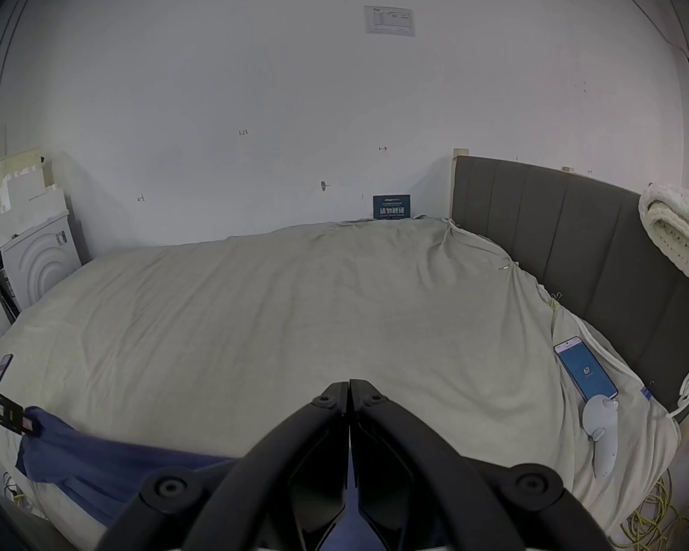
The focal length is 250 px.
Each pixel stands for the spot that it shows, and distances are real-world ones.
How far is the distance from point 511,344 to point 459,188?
77.3 cm

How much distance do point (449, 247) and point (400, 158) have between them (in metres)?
0.534

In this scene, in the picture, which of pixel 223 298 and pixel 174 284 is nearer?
pixel 223 298

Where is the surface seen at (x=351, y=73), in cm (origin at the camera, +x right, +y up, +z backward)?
(2.2, 86.0, -85.9)

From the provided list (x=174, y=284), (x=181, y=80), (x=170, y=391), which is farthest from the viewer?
(x=181, y=80)

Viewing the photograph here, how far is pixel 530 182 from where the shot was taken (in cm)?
52.4

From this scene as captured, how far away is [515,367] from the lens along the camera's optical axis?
0.340 metres

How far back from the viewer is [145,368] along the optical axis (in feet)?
1.254

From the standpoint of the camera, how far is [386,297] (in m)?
0.559

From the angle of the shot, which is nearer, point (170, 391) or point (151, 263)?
point (170, 391)

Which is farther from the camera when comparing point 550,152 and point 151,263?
point 550,152

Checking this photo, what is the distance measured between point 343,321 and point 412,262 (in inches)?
11.70

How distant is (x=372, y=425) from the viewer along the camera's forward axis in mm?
73

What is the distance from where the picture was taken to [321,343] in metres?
0.450

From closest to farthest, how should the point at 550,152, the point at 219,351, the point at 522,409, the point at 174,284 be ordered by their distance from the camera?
the point at 522,409
the point at 219,351
the point at 174,284
the point at 550,152

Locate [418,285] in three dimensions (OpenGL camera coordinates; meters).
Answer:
(0.176, -0.023, -0.588)

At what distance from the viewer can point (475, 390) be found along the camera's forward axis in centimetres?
32.5

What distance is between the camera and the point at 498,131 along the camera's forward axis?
3.196 ft

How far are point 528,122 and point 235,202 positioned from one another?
5.111ft

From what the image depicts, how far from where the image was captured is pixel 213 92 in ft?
2.756

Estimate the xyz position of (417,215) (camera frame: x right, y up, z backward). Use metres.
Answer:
(0.351, 0.290, -1.162)

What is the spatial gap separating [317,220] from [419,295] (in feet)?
2.398

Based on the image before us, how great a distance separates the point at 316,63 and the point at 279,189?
59.1 centimetres
